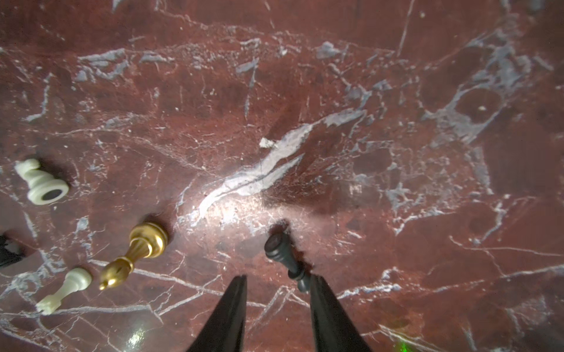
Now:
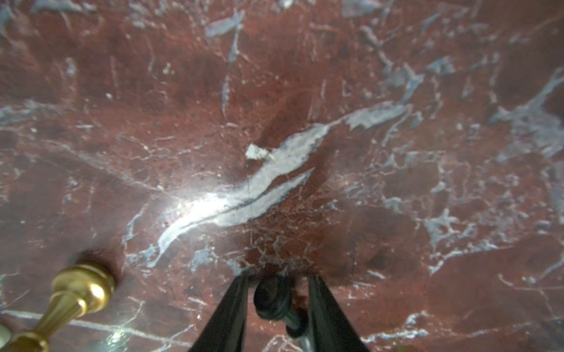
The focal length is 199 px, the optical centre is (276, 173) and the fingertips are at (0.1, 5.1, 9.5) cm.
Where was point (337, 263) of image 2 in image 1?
[325, 225]
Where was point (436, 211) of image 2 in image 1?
[393, 184]
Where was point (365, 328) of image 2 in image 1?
[350, 281]
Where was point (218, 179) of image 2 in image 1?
[241, 161]
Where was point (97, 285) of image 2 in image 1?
[159, 237]
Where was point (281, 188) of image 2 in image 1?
[282, 167]
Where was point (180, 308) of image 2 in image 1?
[211, 260]
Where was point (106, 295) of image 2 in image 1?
[163, 245]
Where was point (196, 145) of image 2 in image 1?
[227, 138]
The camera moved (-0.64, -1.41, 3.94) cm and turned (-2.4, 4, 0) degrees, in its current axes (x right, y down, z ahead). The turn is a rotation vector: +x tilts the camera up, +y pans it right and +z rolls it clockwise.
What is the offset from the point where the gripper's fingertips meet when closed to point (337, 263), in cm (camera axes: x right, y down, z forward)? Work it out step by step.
In image 1: (325, 225)
Lens distortion: small
With the camera's turn undone = (325, 225) rotated by (2.4, -4, 0) degrees = (310, 216)
Shift in y = 216 - 263 = -47 px
Pixels from centre = 216 - 173 = 43 px
Depth = (focal length * move down - pixels from centre * move ahead) / shift = (199 * (-1.41) - 43 * 3.94) / (-47) = (-280.59 - 169.42) / (-47) = -450.01 / (-47) = 9.6 cm
Right of the camera ≈ 3.0 cm
Down from the camera ≈ 4.1 cm
Offset = (right, down, depth) - fingertips = (3.0, 4.1, 9.6) - (0.1, 5.1, 9.5) = (2.9, -1.0, 0.1) cm
Would the fingertips close on that exact spot? maybe
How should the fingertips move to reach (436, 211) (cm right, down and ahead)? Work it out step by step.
In image 1: (393, 184)
Lens distortion: small
With the camera's turn undone = (393, 184) rotated by (2.4, -4, 0) degrees = (375, 175)
Shift in x = 375 - 436 = -61 px
Pixels from centre = 375 - 276 = 99 px
Depth = (focal length * move right - pixels from centre * move ahead) / shift = (199 * (-0.64) - 99 * 3.94) / (-61) = (-127.36 - 390.06) / (-61) = -517.42 / (-61) = 8.5 cm
Right of the camera = (x - centre x) * depth / focal length = (436 - 276) * 8.5 / 199 = 6.8 cm
Down from the camera = (y - centre y) * depth / focal length = (211 - 173) * 8.5 / 199 = 1.6 cm
Offset = (right, down, depth) - fingertips = (6.8, 1.6, 8.5) - (0.1, 5.1, 9.5) = (6.7, -3.5, -1.0) cm
Would the fingertips close on that exact spot? no
